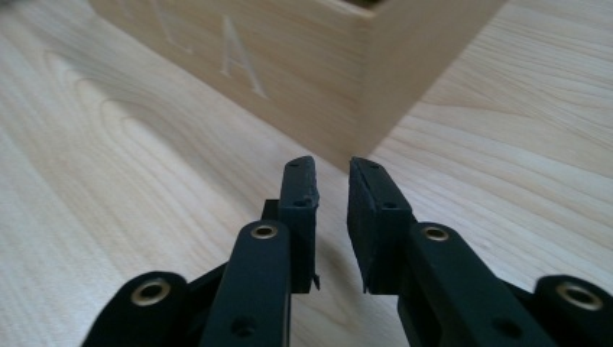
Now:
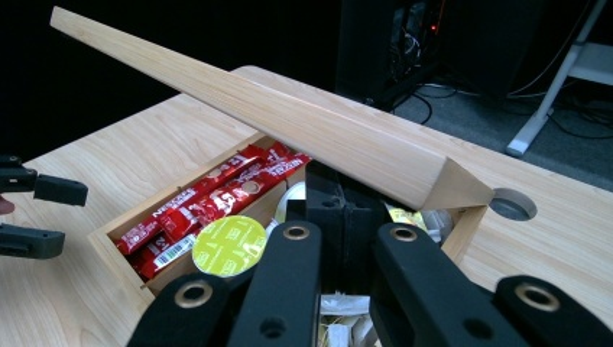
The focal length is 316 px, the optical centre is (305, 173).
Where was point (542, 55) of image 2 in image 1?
out of view
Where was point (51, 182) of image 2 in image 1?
out of view
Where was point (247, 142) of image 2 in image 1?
out of view
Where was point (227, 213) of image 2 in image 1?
out of view
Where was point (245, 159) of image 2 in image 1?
out of view
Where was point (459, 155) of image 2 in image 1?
out of view
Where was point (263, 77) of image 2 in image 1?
out of view
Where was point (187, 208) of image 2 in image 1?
out of view
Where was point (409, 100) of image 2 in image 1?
out of view
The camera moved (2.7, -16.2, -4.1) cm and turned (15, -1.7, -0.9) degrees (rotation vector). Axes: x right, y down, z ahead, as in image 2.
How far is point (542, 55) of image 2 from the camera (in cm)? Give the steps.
Match in image 1: out of view, so can't triangulate
Estimated depth ≈ 158.9 cm
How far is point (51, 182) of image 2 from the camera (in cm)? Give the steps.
Match in image 1: out of view, so can't triangulate
Estimated depth ≈ 28.1 cm
